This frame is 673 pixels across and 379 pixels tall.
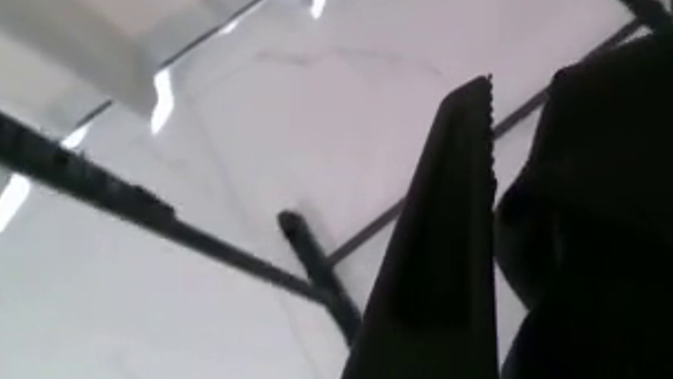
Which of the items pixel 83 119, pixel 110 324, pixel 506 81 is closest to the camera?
pixel 506 81

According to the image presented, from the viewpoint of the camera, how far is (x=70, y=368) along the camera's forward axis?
1390 millimetres

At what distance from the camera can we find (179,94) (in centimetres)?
152.2

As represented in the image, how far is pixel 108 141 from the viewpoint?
1553 mm

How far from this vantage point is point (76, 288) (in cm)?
145.2

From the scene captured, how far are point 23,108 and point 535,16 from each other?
3.267ft

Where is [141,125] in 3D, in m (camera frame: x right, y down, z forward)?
(-0.381, -0.132, 1.532)

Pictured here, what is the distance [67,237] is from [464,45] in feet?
2.777

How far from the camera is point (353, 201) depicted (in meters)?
1.267

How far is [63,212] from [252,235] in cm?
43.3

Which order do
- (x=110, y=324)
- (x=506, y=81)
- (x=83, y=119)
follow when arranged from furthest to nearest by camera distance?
1. (x=83, y=119)
2. (x=110, y=324)
3. (x=506, y=81)

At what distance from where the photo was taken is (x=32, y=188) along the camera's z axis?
1.592 meters

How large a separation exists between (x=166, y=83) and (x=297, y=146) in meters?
0.356

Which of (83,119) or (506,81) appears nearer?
(506,81)

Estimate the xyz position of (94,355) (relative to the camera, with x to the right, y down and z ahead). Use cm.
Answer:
(-41.0, 28.6, 137.8)

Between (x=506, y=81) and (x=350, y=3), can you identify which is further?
(x=350, y=3)

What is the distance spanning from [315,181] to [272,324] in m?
0.253

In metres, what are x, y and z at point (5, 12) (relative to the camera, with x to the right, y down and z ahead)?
(-0.524, -0.290, 1.244)

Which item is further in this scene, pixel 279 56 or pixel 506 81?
pixel 279 56

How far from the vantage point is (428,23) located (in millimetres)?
1332

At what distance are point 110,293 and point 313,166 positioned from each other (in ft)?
1.432

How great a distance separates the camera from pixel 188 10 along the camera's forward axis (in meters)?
1.478

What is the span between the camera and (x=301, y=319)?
4.039 feet
